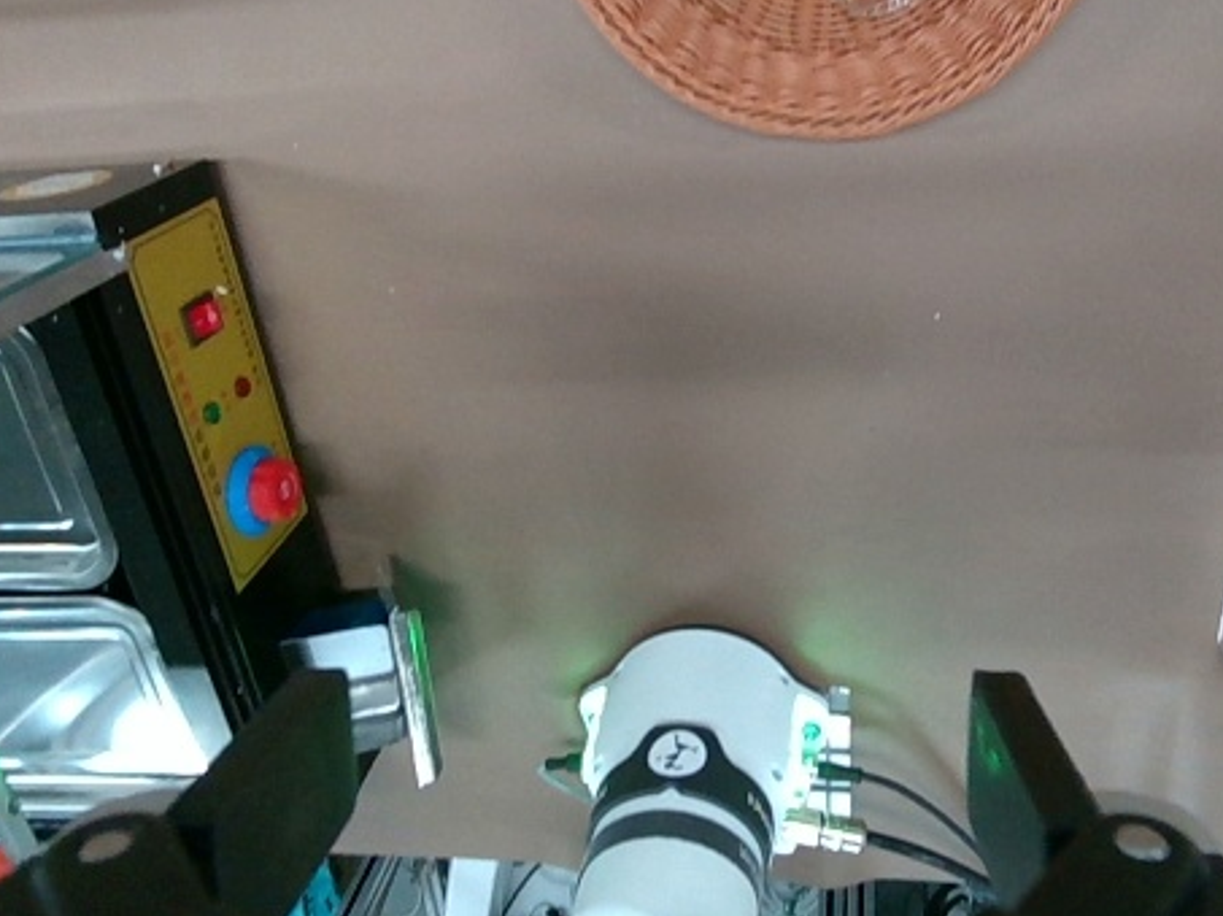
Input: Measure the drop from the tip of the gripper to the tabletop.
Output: Approx. 48.6 cm.
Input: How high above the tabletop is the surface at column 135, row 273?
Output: Approx. 10.8 cm.
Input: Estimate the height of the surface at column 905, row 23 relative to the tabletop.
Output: Approx. 1.5 cm.
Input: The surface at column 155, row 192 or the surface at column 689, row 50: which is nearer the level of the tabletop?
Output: The surface at column 689, row 50.
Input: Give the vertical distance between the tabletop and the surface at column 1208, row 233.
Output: Approx. 0.0 cm.
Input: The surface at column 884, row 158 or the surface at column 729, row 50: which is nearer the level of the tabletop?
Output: The surface at column 884, row 158.
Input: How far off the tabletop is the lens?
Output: Approx. 61.0 cm.
